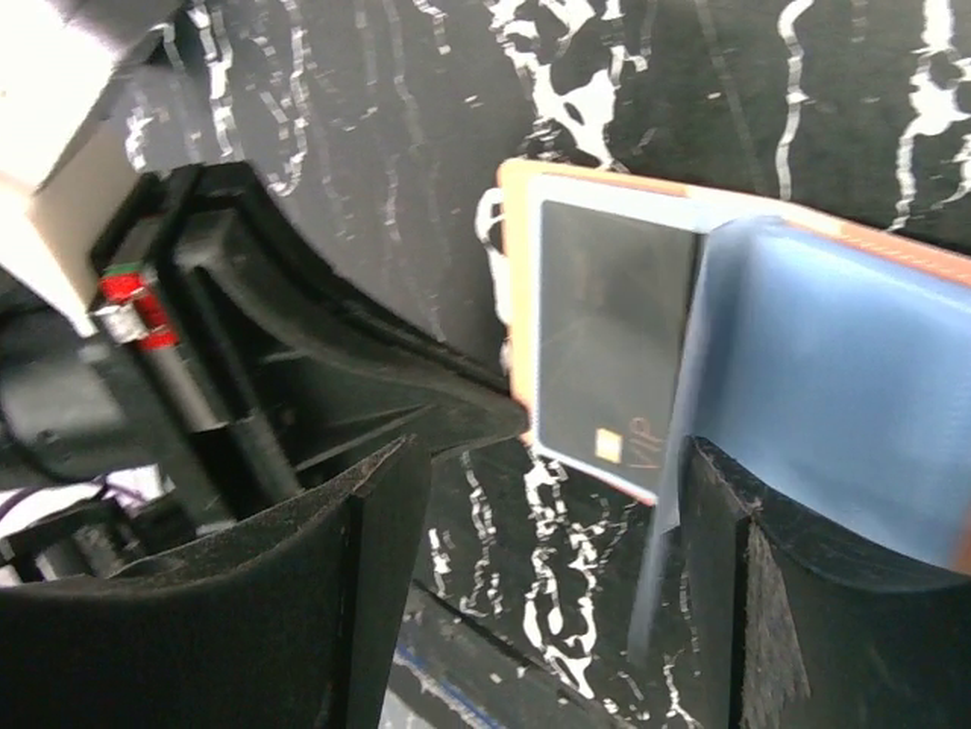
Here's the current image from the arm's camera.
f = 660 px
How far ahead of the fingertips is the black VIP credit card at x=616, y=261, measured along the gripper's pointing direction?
The black VIP credit card at x=616, y=261 is 2.2 inches ahead.

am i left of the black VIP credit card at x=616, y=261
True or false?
true

